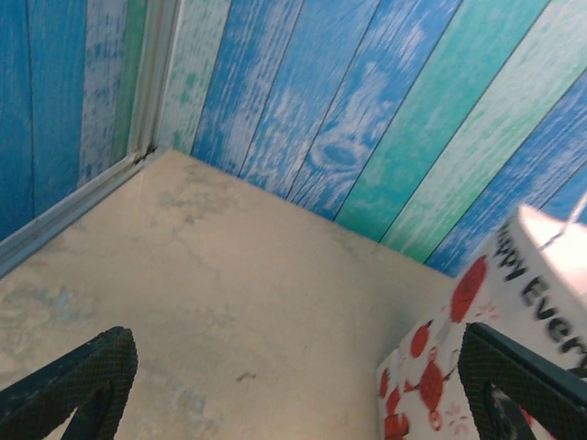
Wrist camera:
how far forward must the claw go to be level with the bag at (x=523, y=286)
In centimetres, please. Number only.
11.6
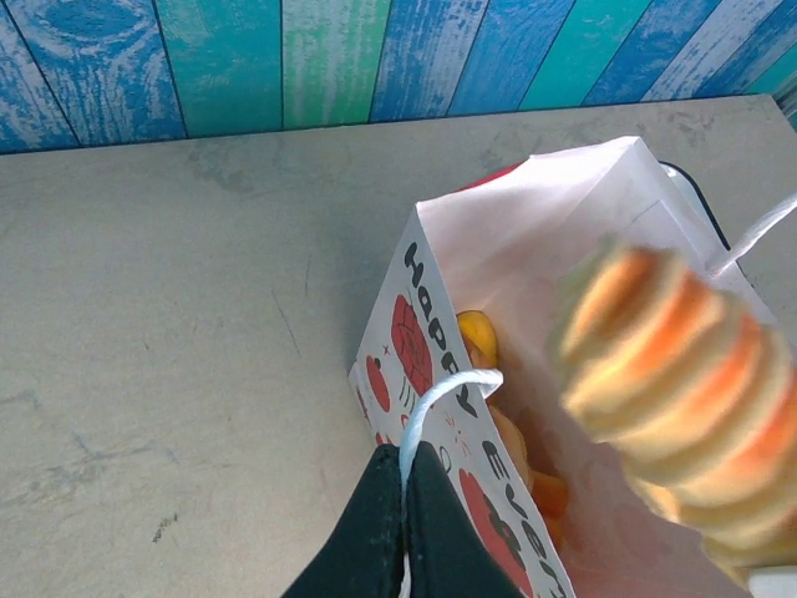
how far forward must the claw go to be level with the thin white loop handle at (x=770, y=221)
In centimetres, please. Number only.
9.5
